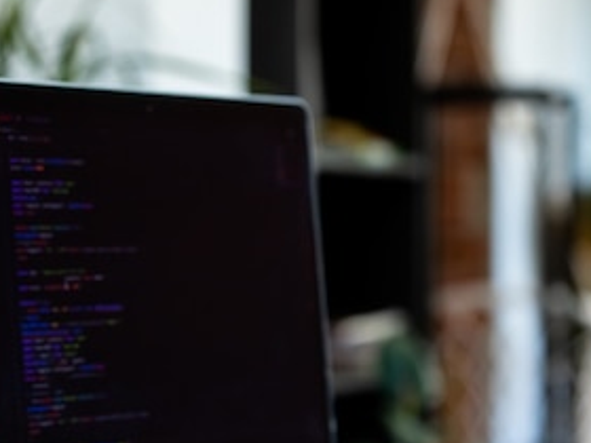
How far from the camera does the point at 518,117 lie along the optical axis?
605 centimetres

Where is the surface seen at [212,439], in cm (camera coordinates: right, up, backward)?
(-5, -13, -127)

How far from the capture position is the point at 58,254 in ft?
3.84

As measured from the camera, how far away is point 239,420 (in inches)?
51.2

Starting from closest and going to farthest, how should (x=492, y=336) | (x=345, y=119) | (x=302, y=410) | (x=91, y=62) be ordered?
(x=302, y=410) < (x=91, y=62) < (x=345, y=119) < (x=492, y=336)

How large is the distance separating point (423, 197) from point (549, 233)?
135 centimetres

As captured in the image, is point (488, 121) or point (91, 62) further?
point (488, 121)

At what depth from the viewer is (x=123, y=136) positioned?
4.11ft

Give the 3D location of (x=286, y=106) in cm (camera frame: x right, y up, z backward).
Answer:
(-1, 8, -138)

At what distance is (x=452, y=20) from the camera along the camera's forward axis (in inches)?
218

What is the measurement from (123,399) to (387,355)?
7.73ft

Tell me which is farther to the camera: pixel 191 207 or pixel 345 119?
pixel 345 119

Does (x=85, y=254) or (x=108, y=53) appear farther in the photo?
(x=108, y=53)

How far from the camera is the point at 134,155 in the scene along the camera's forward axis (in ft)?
4.13

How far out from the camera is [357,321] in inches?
149

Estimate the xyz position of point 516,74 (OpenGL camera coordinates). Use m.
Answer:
(0.64, 0.43, -5.97)

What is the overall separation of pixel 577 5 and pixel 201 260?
5.68 metres

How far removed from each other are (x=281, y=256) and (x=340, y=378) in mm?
2200

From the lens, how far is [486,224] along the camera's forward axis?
5586 millimetres

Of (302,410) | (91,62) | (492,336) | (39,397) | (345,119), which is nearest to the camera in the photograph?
(39,397)

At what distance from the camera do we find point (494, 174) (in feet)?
18.9

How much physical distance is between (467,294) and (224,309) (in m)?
4.18

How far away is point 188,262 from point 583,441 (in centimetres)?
391
